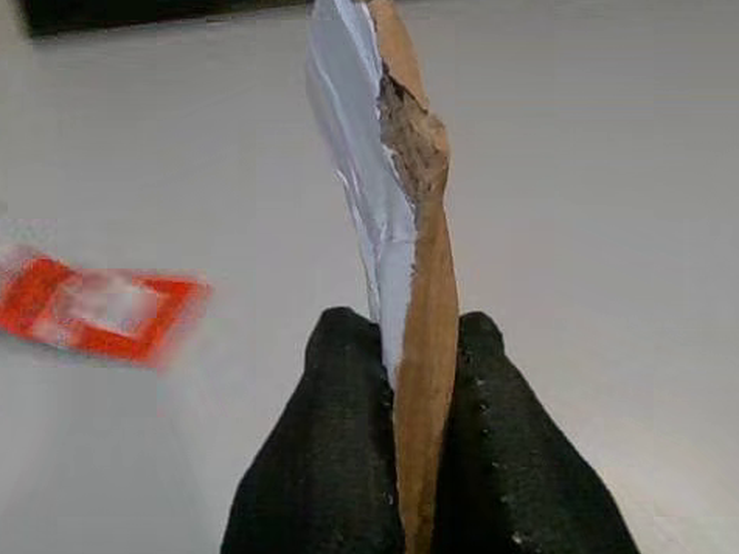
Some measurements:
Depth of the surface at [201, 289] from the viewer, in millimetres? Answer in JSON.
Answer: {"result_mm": 316}
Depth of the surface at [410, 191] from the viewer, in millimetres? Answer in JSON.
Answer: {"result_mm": 76}
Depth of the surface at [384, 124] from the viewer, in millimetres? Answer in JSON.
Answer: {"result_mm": 86}
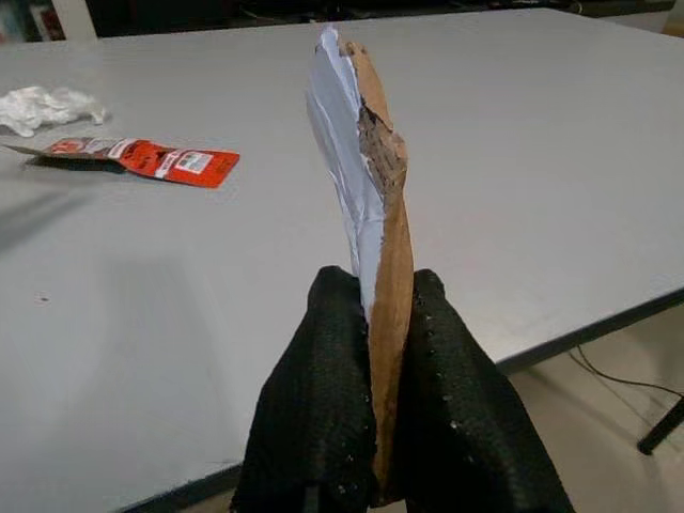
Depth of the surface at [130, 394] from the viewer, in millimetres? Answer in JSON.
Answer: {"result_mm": 171}
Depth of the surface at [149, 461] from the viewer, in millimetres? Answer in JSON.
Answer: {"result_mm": 152}
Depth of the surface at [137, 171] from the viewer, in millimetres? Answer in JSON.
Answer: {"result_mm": 304}
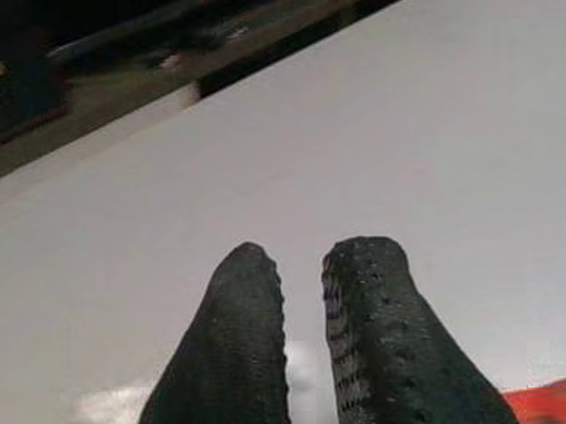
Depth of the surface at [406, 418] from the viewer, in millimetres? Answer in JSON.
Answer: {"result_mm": 62}
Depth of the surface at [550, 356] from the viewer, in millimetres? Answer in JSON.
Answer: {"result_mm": 292}
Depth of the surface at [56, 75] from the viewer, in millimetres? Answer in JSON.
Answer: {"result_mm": 965}
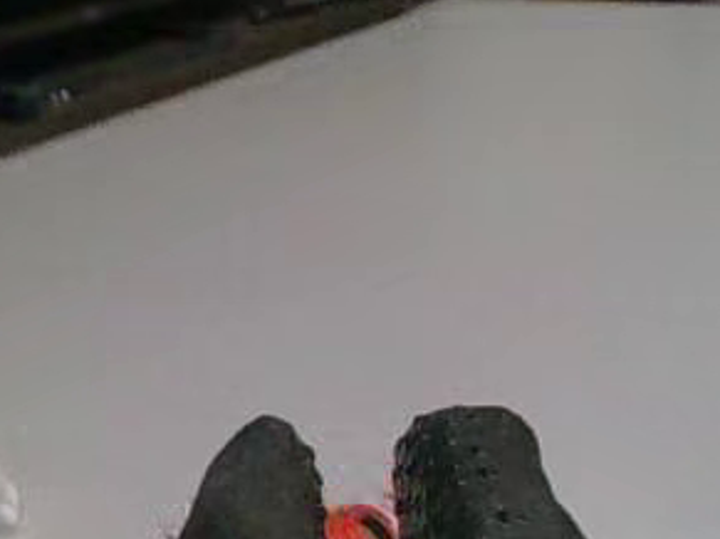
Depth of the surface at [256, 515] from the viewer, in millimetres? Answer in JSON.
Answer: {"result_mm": 76}
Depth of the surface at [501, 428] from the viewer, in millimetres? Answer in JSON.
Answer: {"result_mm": 92}
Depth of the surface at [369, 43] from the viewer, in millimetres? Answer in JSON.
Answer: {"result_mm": 891}
